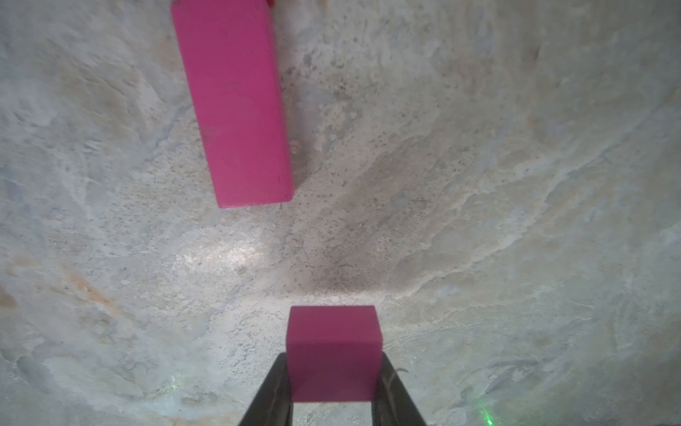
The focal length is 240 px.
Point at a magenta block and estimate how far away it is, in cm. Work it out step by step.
Location: (334, 339)
Edge pixels: (286, 354), (381, 353)
Apparent size = √((381 - 286)² + (354 - 353)²) = 95 px
Real size ≈ 3.2 cm
Distance from the camera = focal length × real size / apparent size = 240 × 3.2 / 95 = 8.1 cm
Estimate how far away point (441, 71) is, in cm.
9.4
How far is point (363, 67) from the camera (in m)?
0.09
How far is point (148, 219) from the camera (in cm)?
10.9
